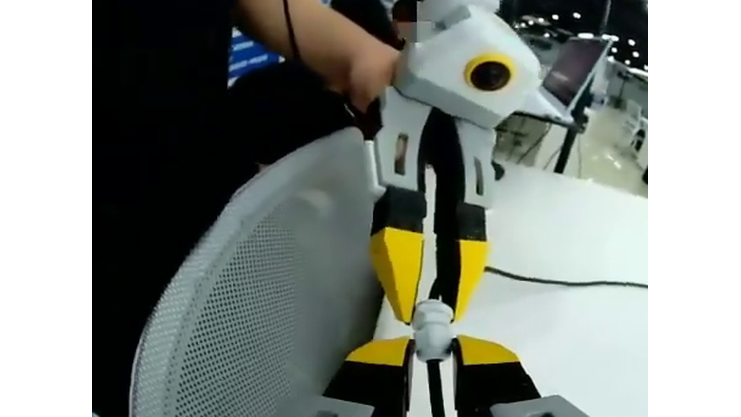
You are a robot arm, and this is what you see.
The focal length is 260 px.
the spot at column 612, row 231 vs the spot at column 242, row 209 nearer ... The spot at column 242, row 209
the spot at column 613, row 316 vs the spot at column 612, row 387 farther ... The spot at column 613, row 316
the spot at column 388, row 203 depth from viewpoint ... 130 mm
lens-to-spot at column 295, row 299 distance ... 229 mm
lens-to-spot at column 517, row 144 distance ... 2186 mm
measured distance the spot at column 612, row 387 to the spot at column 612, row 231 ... 343 mm
